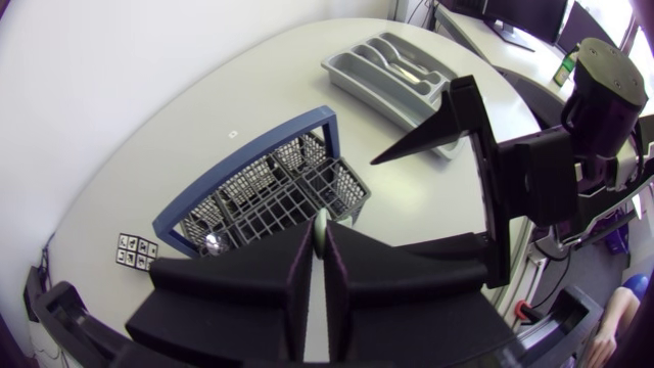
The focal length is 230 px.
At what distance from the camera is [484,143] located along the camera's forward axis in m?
0.130

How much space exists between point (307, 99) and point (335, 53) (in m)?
0.138

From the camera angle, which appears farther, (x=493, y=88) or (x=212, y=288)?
(x=493, y=88)

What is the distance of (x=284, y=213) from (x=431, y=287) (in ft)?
0.771

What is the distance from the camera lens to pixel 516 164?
111 mm

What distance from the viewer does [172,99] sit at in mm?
564

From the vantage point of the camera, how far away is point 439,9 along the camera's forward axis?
0.912 meters

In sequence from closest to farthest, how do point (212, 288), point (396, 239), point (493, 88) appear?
point (212, 288)
point (396, 239)
point (493, 88)

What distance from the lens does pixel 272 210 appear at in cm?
26.4

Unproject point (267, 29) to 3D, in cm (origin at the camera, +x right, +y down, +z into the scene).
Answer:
(-16.8, -46.0, 66.4)

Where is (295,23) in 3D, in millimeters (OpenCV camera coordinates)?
(-79, -528, 731)

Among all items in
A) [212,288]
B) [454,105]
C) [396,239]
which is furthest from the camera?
[396,239]

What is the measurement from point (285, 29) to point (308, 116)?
68.1 cm

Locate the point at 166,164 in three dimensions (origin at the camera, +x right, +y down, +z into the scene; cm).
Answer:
(-34.2, -0.6, 44.5)

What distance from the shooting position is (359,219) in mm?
377

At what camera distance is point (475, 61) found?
0.626m

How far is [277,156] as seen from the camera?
0.987 ft

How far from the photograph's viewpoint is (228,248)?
0.238m

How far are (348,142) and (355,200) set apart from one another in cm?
19.0

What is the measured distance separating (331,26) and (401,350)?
33.99 inches

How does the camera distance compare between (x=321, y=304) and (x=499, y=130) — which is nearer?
(x=321, y=304)

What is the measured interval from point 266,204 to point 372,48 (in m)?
0.487

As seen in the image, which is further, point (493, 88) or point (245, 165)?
point (493, 88)
